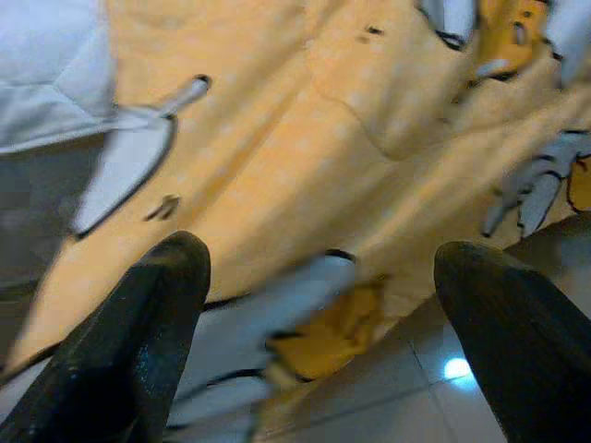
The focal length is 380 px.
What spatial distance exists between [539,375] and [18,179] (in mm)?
514

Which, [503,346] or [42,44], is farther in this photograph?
[42,44]

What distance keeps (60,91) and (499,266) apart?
1.443 ft

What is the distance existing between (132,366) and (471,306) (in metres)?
0.072

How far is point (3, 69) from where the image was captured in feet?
1.223

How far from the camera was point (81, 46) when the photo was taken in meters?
0.379

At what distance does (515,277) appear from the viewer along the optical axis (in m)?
0.073

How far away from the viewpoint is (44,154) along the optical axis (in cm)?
40.5

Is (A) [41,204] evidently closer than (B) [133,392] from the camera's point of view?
No

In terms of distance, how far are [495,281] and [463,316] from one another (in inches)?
0.74

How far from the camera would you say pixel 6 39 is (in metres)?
0.376

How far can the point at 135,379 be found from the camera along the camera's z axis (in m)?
0.061

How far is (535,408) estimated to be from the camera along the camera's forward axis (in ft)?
0.221

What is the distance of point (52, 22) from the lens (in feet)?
1.254

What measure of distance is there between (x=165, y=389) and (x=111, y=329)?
0.020 meters

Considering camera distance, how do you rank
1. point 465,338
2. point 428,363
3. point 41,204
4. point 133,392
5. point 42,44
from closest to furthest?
1. point 133,392
2. point 465,338
3. point 42,44
4. point 41,204
5. point 428,363

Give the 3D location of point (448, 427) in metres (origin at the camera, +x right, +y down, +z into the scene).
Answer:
(0.259, 0.360, 0.638)

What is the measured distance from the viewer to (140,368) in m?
0.063

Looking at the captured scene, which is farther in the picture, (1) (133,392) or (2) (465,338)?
(2) (465,338)

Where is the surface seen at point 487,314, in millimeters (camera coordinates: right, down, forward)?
(41, 21, 80)

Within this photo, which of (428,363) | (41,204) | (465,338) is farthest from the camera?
(428,363)

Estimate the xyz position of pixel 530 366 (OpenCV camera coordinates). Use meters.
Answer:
(0.043, 0.027, 0.068)
